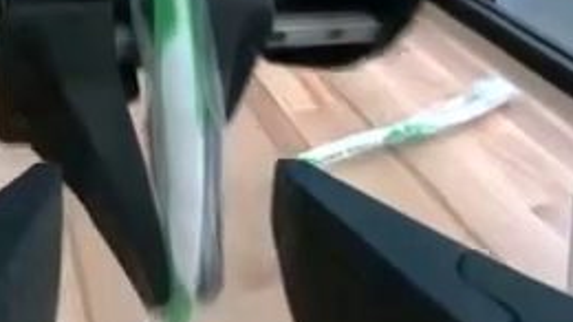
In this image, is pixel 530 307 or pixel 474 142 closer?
pixel 530 307

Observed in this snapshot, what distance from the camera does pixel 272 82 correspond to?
55.3 cm

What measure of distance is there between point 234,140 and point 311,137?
0.166 feet

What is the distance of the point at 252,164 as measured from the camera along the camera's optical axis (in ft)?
1.545

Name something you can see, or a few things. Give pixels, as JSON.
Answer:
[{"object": "wrapped toothbrush", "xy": [161, 16]}]

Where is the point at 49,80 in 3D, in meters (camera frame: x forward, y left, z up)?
(0.171, 0.059, 0.020)

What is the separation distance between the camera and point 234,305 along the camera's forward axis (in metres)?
0.377

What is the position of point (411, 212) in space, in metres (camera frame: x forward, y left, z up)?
(0.439, -0.067, -0.028)

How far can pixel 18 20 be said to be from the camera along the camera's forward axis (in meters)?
0.169

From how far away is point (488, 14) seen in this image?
0.610 metres

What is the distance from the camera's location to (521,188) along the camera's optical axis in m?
0.457

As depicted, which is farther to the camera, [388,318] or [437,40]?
[437,40]

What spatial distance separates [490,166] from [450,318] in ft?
1.375

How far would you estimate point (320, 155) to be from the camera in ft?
1.543

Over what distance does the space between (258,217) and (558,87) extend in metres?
0.246

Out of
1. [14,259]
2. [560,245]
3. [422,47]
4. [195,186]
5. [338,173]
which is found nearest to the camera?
[14,259]

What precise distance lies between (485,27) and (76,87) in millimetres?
492

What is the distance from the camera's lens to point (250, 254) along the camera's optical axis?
406mm
